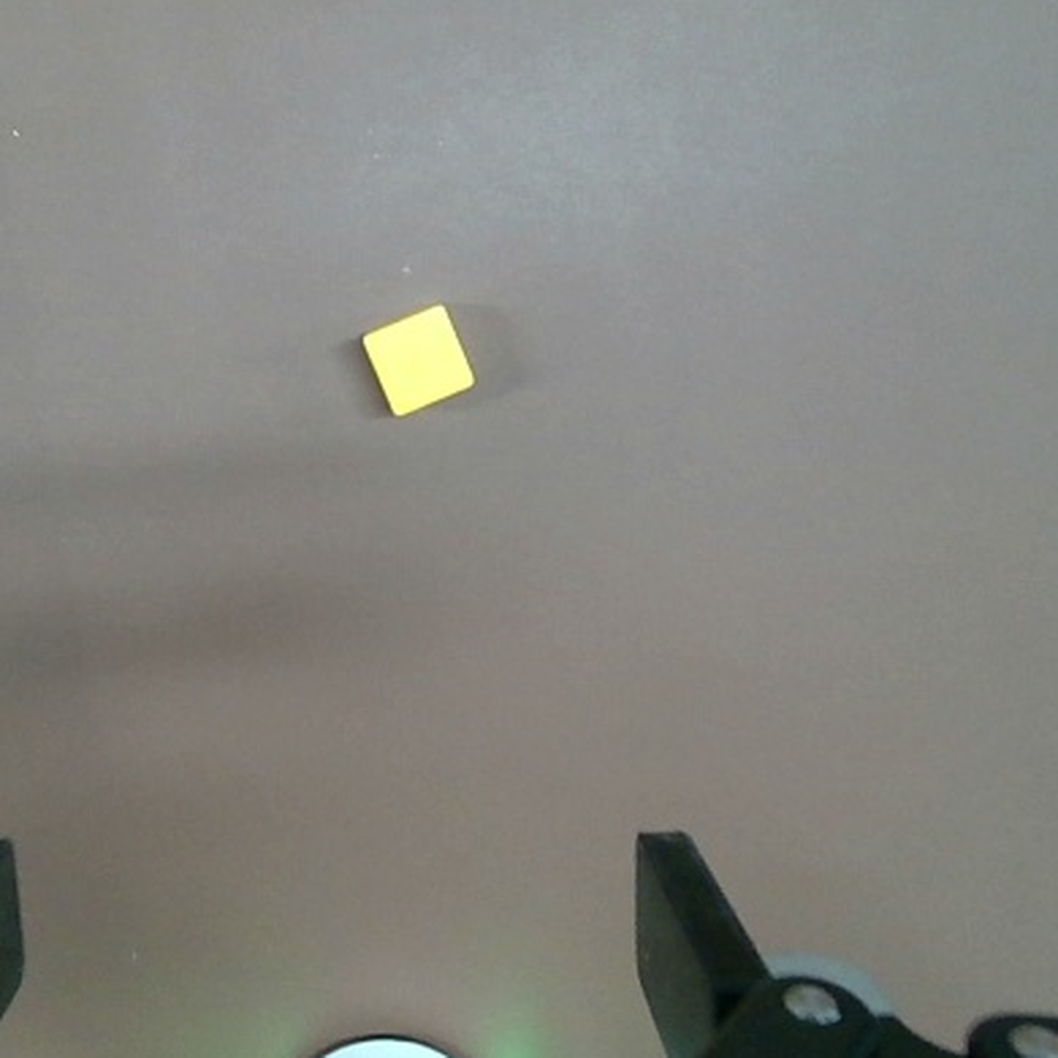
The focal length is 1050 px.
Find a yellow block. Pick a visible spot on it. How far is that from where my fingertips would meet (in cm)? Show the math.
Where the fingertips would meet: pixel (328, 853), depth ≈ 16.4 cm
Yellow block: pixel (419, 356), depth ≈ 61.1 cm
Ahead = object depth − fingertip depth = 61.1 − 16.4 = 44.7 cm
Right of the fingertips ≈ 2.3 cm
Down from the fingertips ≈ -12.6 cm
Total distance = √(ahead² + right² + down²) = √(44.7² + 2.3² + (-12.6)²) = 46.5 cm
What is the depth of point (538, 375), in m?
0.65
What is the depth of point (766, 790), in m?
0.70
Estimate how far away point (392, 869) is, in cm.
71.1
